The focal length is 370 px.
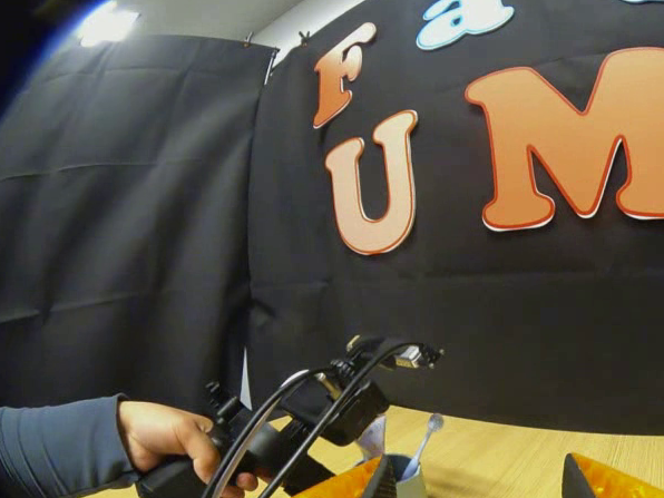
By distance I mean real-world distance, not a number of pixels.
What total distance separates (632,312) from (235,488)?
1.736 ft

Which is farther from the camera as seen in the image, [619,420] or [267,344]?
[267,344]

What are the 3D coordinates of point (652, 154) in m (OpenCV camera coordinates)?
(0.387, -0.169, 0.311)

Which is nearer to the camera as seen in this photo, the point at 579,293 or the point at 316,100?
the point at 579,293

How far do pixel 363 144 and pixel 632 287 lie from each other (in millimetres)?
640

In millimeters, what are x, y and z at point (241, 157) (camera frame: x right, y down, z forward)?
(-308, -327, 1089)

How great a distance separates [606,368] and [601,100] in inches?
18.24

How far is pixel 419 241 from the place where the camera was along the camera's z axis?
2.175ft

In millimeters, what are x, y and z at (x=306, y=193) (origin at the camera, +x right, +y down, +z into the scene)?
(-74, -167, 953)

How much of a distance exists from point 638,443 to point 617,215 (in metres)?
0.40

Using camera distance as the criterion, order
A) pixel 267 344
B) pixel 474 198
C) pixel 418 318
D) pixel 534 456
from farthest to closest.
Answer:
pixel 267 344 → pixel 418 318 → pixel 474 198 → pixel 534 456

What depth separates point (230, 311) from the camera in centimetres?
99.0

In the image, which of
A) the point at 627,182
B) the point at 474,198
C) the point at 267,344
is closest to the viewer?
the point at 627,182

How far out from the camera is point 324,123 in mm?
926

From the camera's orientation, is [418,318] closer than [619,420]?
No

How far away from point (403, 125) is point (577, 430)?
2.416 ft

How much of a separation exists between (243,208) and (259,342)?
1.417 feet

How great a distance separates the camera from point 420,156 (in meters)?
0.65

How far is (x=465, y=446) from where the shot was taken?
496 mm

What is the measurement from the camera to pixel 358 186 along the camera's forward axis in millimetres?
805

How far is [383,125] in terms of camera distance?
0.73 metres

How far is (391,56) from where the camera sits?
2.390 ft

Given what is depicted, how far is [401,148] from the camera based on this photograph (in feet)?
2.27
